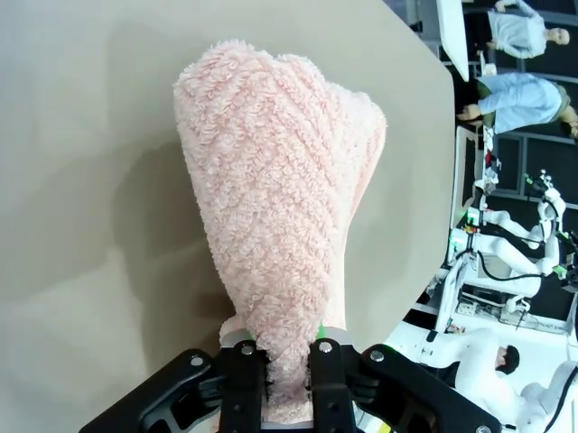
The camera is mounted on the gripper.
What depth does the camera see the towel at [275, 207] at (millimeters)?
103
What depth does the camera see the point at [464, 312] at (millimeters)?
4257
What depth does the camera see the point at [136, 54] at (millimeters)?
155
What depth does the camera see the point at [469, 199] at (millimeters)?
2210
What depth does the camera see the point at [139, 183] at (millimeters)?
174
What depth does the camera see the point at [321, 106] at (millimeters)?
106
